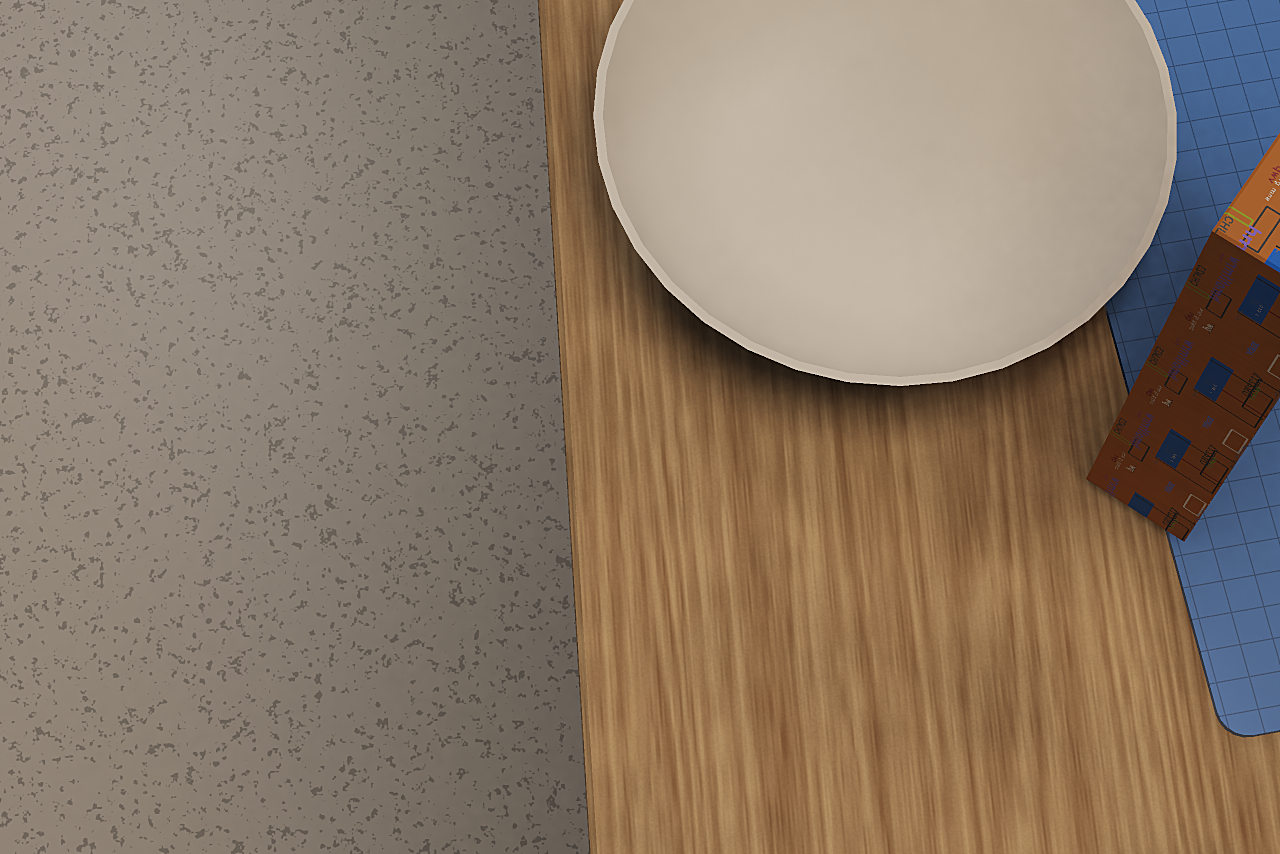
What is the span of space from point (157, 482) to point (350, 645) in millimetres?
149

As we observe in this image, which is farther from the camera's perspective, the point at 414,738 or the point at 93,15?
the point at 93,15

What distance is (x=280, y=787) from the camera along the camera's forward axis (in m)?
1.498

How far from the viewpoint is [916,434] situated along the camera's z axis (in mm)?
881

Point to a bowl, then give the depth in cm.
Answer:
(887, 171), 90.7 cm

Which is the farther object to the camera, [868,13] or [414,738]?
[414,738]

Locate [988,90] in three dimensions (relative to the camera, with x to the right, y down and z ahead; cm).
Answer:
(11.7, -11.3, 91.8)

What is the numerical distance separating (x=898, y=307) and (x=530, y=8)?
830mm

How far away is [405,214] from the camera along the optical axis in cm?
162.3

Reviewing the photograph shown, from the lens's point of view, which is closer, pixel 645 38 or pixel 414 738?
pixel 645 38

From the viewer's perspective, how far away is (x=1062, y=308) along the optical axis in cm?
86.5

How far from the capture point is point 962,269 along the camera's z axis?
0.894 metres

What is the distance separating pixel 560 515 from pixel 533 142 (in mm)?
237

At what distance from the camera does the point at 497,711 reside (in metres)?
1.515

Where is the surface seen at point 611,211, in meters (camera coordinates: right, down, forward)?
(-0.009, -0.071, 0.907)

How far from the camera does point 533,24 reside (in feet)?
5.481

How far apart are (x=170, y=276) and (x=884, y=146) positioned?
2.564 ft

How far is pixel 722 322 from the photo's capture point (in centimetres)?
84.9
